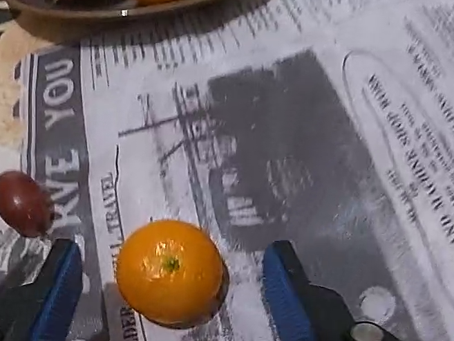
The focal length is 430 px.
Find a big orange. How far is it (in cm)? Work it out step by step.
Pixel: (168, 265)
Edges: (115, 262), (222, 283)
Size in the image = sqrt((222 - 115)^2 + (283 - 262)^2) = 109 px
Actual size ≈ 3.3 cm
Distance = focal length * actual size / size in the image = 430 * 3.3 / 109 = 13.0 cm
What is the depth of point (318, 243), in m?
0.141
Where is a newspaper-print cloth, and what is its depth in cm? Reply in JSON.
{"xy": [421, 109], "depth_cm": 16.2}
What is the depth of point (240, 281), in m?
0.140
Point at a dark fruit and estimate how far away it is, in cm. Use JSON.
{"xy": [22, 203], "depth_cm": 15.1}
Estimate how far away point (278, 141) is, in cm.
16.8
